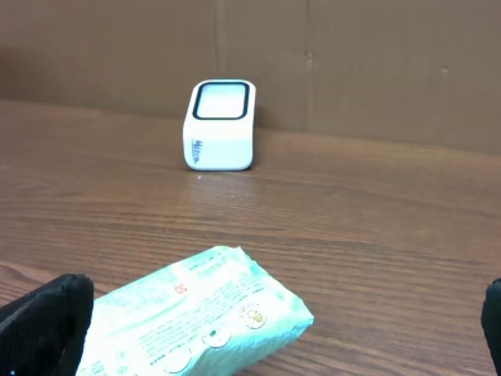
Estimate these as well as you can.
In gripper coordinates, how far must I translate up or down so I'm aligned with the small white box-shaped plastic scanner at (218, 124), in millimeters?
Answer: 119 mm down
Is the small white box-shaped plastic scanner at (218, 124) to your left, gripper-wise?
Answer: yes
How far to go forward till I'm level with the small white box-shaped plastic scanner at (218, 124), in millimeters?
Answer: 415 mm
